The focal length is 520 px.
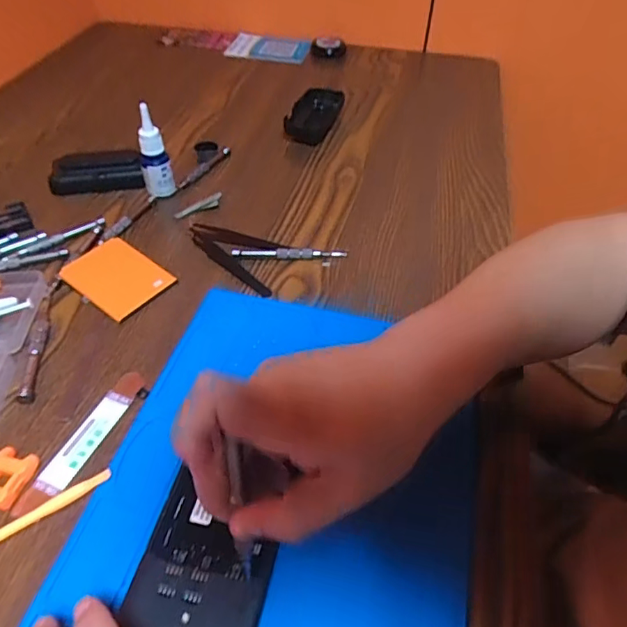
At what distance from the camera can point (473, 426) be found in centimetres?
32.8

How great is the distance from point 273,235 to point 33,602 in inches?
13.47

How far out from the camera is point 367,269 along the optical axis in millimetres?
479

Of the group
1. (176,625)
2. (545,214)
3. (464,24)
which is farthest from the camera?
(545,214)

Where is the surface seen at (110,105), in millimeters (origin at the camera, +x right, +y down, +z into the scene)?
(-253, -259, 645)

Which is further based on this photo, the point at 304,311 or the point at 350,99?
the point at 350,99

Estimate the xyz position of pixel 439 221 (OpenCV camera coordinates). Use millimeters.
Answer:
(132, -96, 544)

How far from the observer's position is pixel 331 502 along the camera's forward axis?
0.240 m

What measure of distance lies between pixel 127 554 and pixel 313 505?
0.132 meters

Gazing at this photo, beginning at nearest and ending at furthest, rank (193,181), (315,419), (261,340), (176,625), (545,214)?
(315,419), (176,625), (261,340), (193,181), (545,214)

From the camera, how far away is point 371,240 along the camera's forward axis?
50.8 cm

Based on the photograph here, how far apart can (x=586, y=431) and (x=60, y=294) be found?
0.611 meters

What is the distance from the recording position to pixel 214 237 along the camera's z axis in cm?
49.5

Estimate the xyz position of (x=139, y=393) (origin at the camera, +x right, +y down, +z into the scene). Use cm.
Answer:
(-12.8, 5.9, 38.1)

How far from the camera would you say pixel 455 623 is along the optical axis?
0.280m

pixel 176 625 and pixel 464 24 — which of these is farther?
pixel 464 24

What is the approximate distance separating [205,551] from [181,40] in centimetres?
88.5

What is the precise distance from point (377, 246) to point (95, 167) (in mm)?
317

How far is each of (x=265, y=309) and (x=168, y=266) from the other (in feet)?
0.340

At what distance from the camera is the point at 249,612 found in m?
0.277

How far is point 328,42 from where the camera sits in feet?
2.710

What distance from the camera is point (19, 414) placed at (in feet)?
1.200

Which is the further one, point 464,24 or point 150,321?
point 464,24
